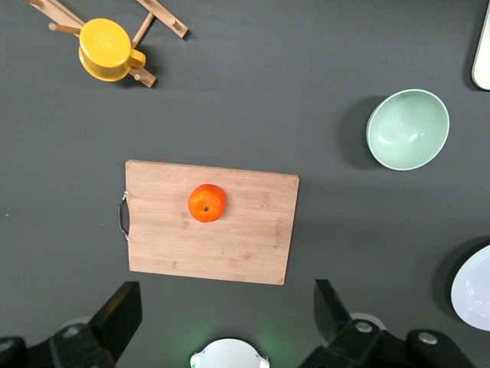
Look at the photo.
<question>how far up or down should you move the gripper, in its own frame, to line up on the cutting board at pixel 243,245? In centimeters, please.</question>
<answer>Move 9.5 cm down.</answer>
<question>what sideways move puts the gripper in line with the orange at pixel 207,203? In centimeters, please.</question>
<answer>Maybe 6.1 cm left.</answer>
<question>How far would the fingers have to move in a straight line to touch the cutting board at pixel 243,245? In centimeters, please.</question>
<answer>44.5 cm.</answer>
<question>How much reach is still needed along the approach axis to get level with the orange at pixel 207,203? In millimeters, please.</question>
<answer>360 mm or so.</answer>
